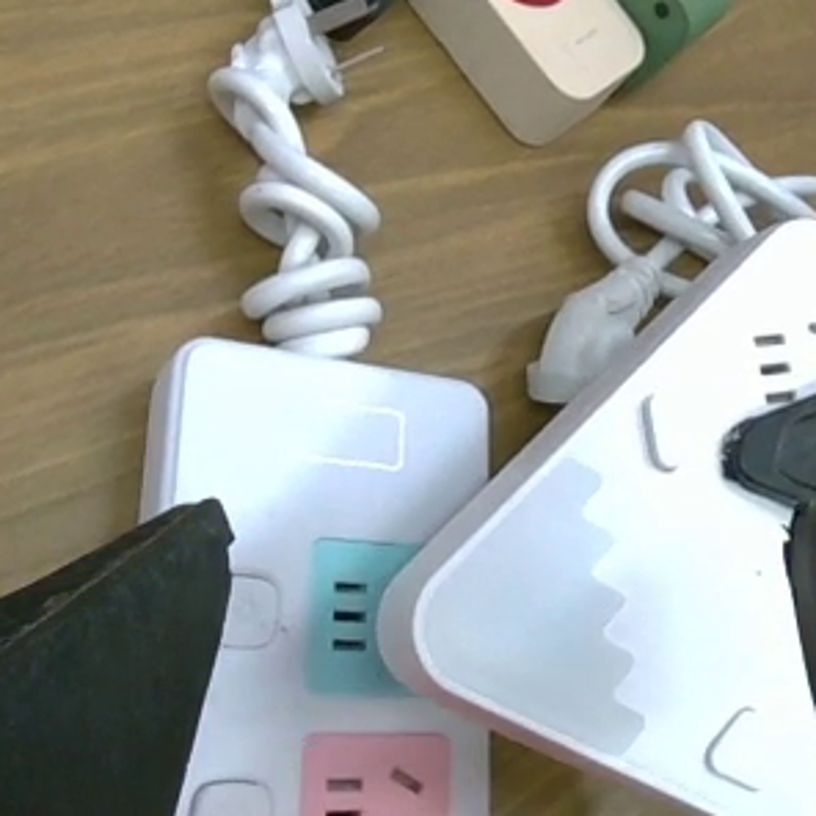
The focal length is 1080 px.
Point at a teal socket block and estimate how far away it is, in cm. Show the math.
Pixel: (351, 569)
Opposite edges: (354, 693), (365, 542)
Apparent span = √((365 - 354)² + (693 - 542)²) = 151 px
Real span ≈ 3.3 cm
Distance from the camera = focal length · real span / apparent span = 1080 · 3.3 / 151 = 23.6 cm
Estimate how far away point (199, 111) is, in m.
0.289
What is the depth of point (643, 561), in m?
0.214
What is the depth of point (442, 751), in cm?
24.0
